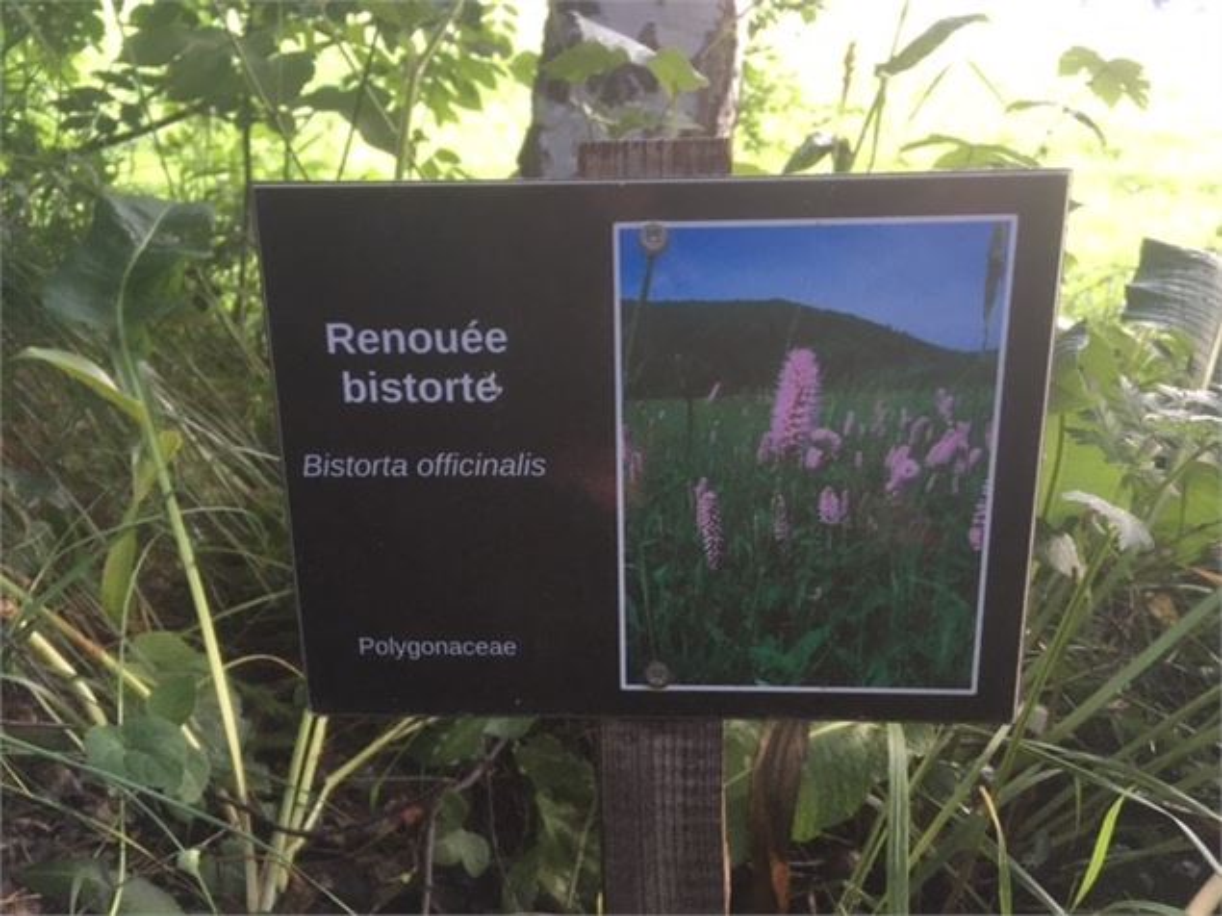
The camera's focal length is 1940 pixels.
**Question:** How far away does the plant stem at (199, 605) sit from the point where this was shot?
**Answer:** about 32.0 inches

